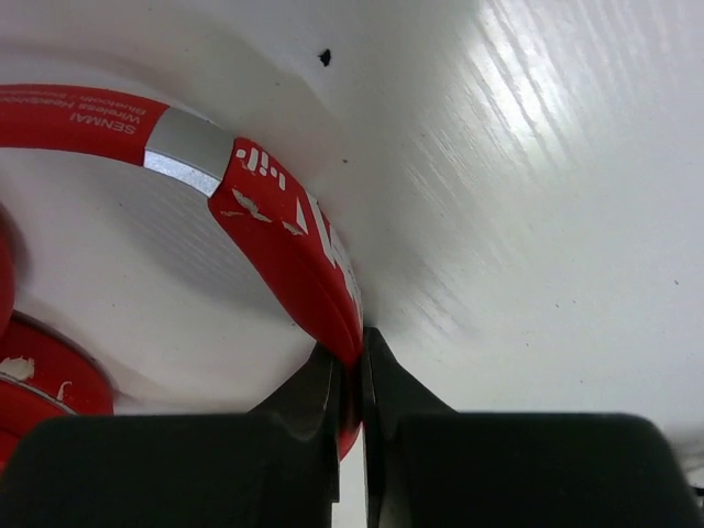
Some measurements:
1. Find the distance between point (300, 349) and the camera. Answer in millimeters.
160 millimeters.
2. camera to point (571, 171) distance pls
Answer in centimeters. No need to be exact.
10 centimeters.
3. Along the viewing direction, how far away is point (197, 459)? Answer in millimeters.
31 millimeters.
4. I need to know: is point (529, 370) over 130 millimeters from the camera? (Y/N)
Y.
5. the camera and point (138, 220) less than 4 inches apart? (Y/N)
N.
